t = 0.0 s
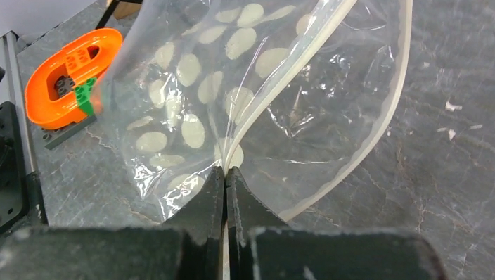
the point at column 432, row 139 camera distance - 24 cm.
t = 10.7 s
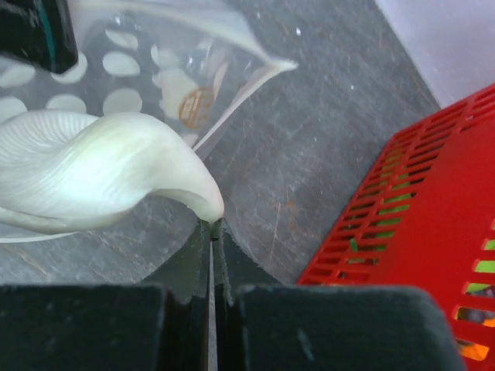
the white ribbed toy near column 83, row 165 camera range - 10 cm.
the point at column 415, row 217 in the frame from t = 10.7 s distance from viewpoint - 28 cm.
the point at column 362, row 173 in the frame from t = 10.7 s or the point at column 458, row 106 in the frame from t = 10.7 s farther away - The point at column 362, row 173 in the frame from t = 10.7 s.
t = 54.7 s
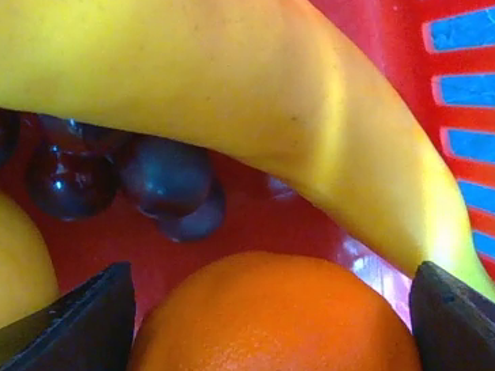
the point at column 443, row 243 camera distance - 13 cm.
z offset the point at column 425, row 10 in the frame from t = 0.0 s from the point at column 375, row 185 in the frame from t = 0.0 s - 7 cm.
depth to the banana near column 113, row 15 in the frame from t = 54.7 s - 9 cm.
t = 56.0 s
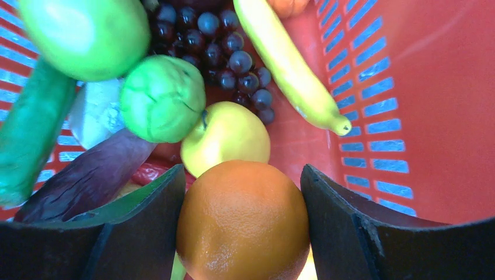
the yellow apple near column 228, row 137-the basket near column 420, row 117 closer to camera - The basket.
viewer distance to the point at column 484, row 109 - 12 cm.
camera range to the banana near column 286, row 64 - 24 cm.
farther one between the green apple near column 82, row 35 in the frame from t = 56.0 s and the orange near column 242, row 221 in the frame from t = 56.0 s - The green apple.
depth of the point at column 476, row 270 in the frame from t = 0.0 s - 19 cm.
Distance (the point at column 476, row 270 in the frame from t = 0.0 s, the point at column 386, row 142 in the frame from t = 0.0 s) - 10 cm.
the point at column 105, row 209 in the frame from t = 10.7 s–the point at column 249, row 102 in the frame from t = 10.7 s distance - 30 cm.
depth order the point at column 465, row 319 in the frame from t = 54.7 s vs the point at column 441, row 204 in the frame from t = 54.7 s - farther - The point at column 441, row 204 in the frame from t = 54.7 s.
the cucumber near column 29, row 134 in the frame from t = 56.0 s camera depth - 16 cm.
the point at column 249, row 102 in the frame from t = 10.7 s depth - 37 cm.
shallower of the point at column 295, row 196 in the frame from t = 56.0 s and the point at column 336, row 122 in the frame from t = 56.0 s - The point at column 295, row 196 in the frame from t = 56.0 s.
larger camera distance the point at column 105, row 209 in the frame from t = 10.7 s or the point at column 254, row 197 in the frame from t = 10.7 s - The point at column 254, row 197 in the frame from t = 10.7 s.
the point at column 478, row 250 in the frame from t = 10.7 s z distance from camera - 20 cm.
